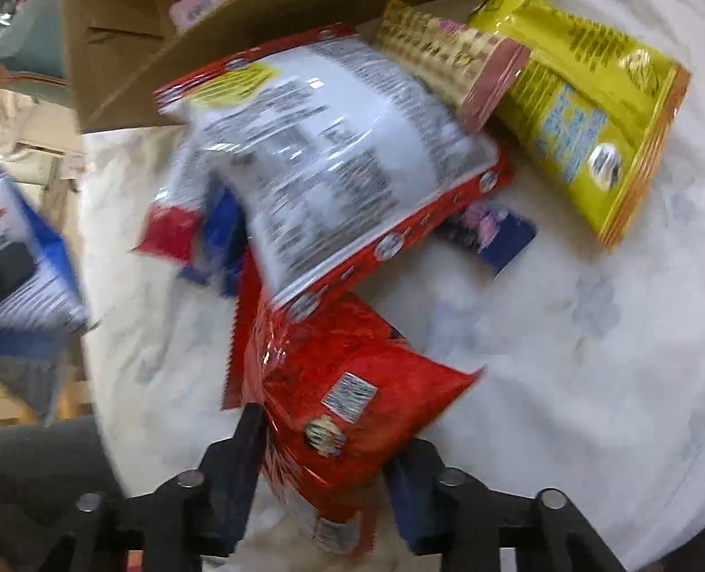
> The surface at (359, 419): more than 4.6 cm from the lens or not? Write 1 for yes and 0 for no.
1
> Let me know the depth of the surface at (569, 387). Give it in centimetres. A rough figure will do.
11
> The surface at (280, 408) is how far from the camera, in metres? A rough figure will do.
0.10
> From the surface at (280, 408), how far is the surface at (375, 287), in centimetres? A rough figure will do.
7
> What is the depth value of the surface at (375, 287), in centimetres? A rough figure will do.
16
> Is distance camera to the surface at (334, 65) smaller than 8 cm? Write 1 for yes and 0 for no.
0
